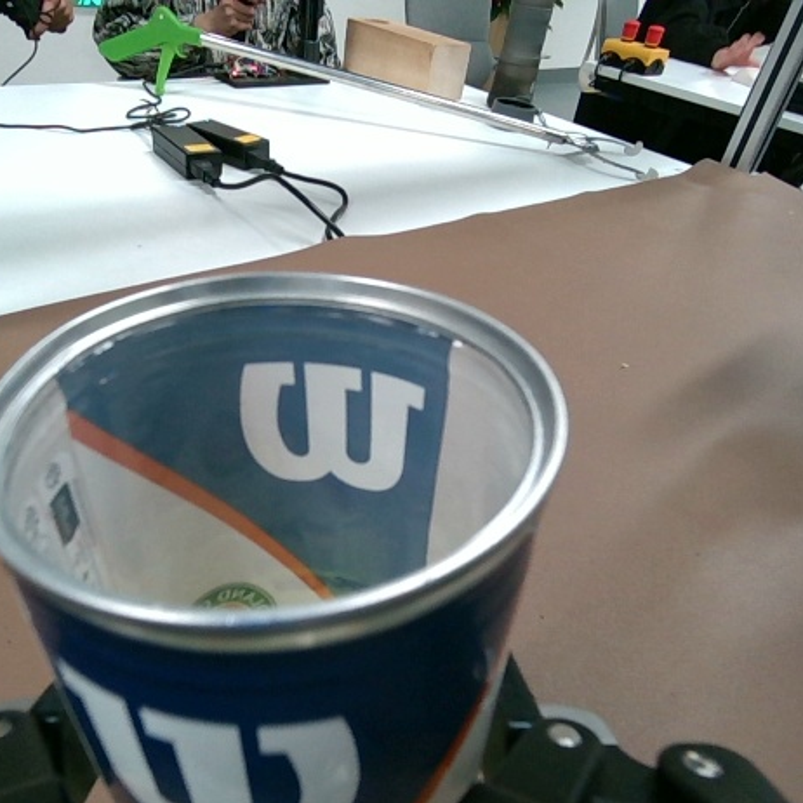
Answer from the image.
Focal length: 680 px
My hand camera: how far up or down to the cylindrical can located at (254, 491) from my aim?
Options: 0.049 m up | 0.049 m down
0.049 m up
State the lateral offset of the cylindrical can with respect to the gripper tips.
0.009 m to the left
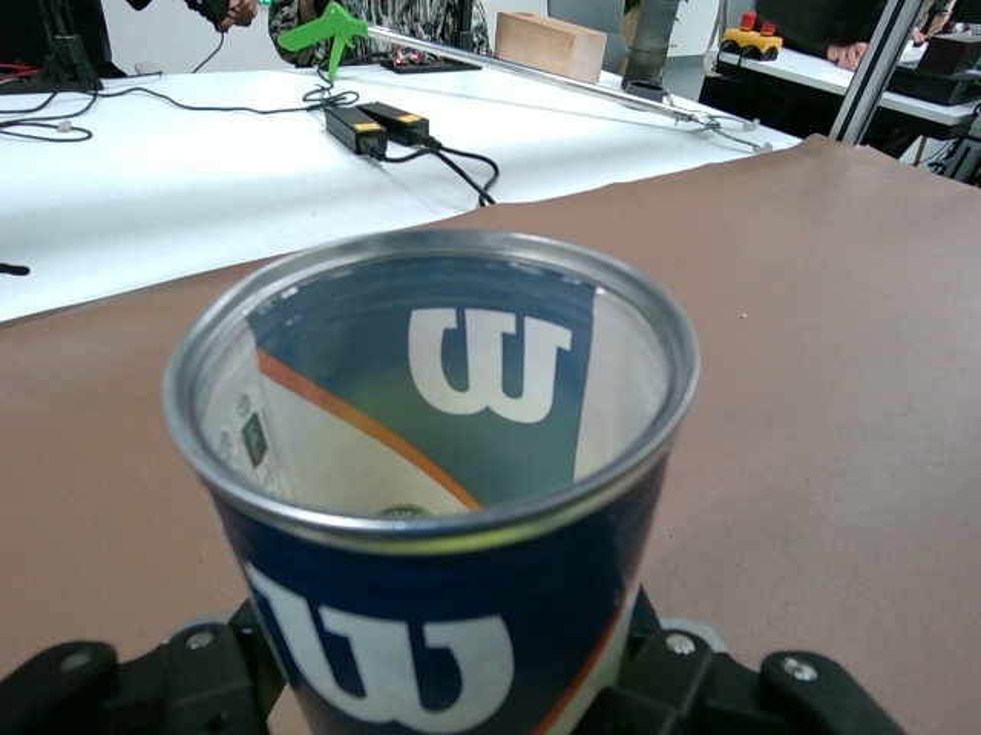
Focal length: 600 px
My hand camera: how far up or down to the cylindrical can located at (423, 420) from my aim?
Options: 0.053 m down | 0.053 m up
0.053 m up
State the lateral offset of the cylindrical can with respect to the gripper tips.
0.007 m to the left
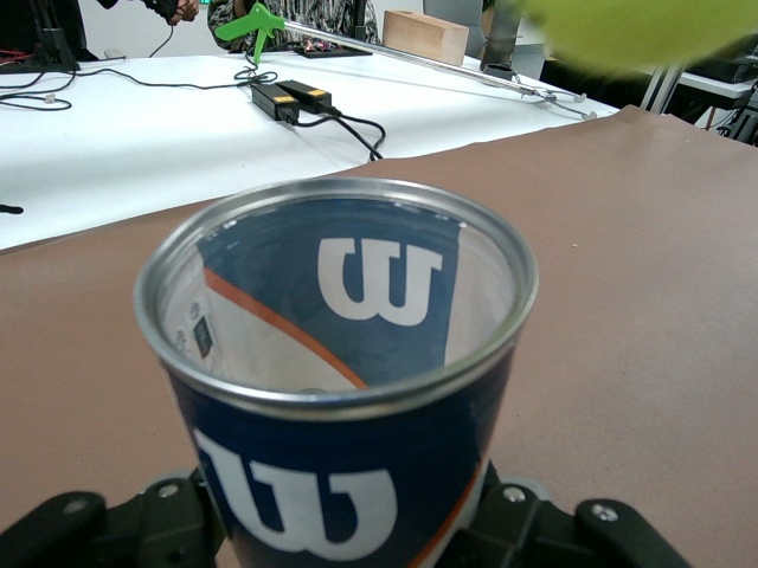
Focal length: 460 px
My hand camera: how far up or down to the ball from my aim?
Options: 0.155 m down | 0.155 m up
0.155 m up
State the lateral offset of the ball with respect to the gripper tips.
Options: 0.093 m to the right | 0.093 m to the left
0.093 m to the right
